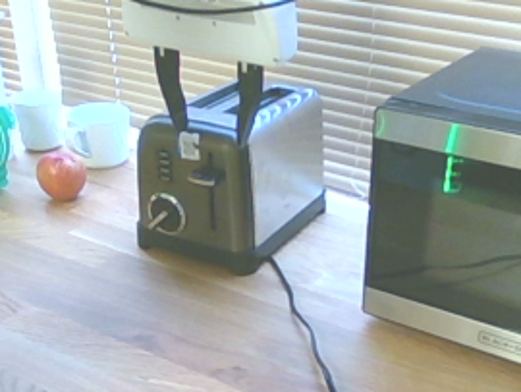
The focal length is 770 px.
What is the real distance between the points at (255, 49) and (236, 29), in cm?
2.7
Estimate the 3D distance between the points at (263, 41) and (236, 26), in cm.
3.2
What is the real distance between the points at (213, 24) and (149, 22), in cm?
8.2
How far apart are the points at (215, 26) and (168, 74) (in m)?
0.095
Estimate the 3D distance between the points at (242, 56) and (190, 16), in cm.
6.8
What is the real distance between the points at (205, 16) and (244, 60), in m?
0.057
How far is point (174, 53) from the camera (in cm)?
81.4
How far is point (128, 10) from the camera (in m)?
0.807
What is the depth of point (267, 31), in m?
0.735
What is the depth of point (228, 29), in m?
0.756
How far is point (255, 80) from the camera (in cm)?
78.1
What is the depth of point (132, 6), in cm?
80.2
